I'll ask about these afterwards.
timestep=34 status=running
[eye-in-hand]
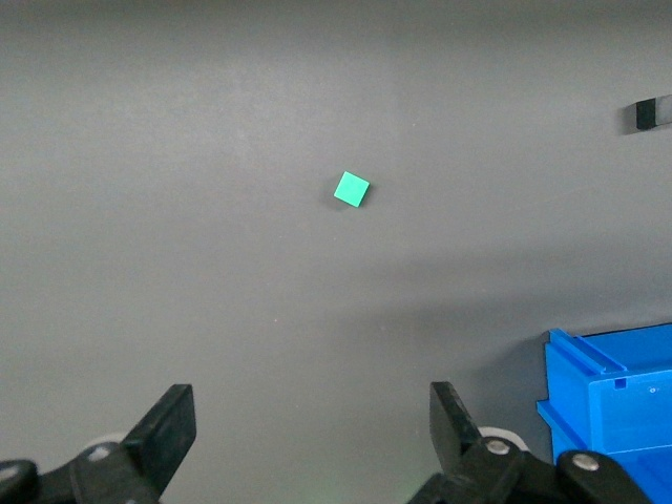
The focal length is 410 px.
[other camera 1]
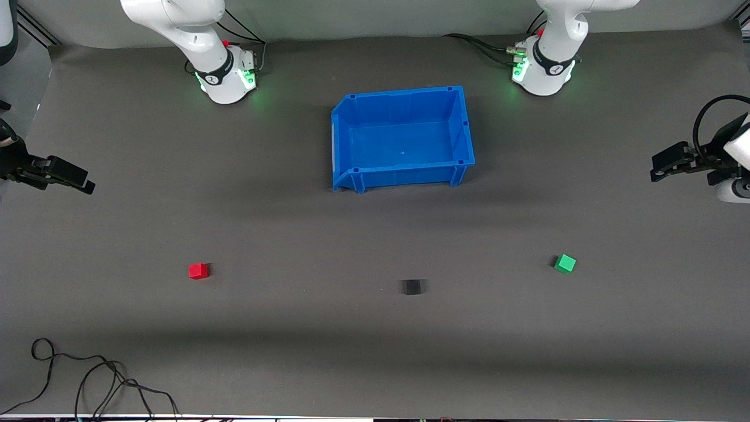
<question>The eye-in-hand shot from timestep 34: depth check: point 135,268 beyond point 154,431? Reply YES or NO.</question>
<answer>YES.</answer>
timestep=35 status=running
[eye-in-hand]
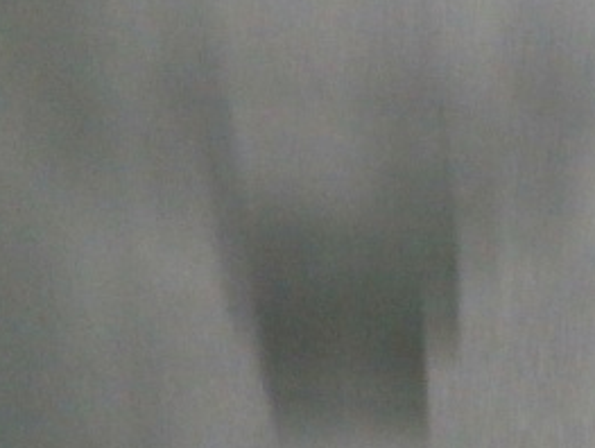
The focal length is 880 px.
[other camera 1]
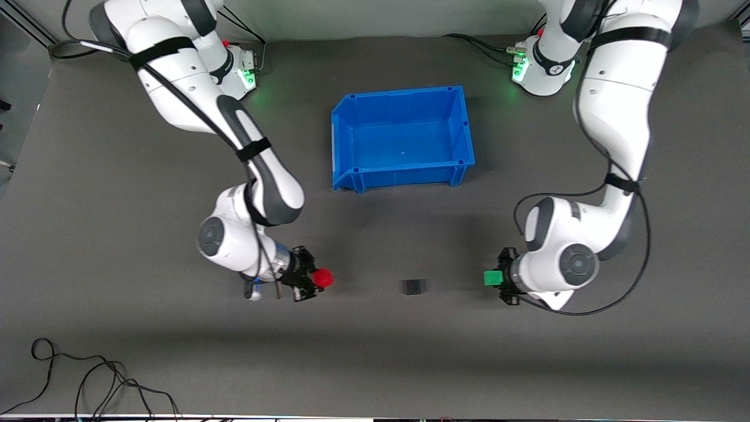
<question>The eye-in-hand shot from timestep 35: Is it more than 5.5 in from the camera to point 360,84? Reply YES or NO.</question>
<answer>YES.</answer>
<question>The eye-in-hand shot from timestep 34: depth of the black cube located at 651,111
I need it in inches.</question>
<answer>20.2 in.</answer>
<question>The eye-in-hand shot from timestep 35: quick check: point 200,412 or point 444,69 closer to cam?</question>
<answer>Point 444,69.</answer>
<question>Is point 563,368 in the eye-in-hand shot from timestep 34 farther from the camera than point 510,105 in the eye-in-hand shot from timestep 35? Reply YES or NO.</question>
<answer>YES.</answer>
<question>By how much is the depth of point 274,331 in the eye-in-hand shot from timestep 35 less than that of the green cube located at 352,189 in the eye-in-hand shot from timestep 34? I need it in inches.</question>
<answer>13.5 in.</answer>
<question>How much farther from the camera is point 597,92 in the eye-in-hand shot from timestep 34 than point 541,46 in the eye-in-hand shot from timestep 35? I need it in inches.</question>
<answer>14.2 in.</answer>
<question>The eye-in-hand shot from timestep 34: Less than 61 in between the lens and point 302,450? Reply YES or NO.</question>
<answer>YES.</answer>
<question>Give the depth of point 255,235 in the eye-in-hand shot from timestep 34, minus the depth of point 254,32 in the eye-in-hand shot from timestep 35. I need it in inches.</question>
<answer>15.6 in.</answer>
